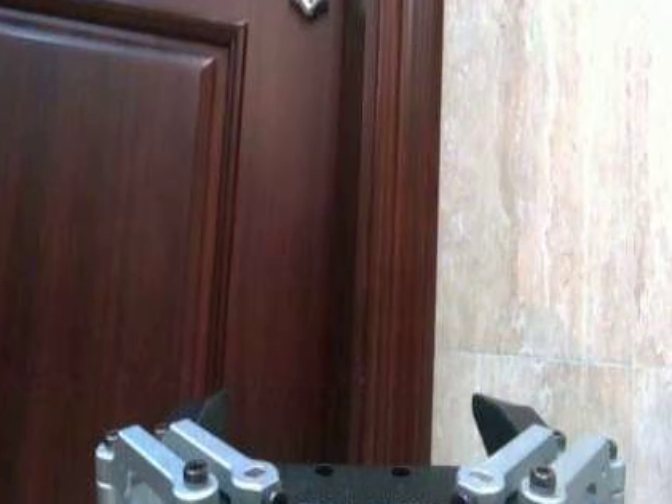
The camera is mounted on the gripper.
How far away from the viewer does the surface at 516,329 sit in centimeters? 53.0
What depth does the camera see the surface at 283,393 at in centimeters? 57.0
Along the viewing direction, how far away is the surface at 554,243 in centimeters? 54.7
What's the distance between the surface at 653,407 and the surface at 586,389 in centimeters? 8.2
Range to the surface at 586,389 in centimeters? 54.2
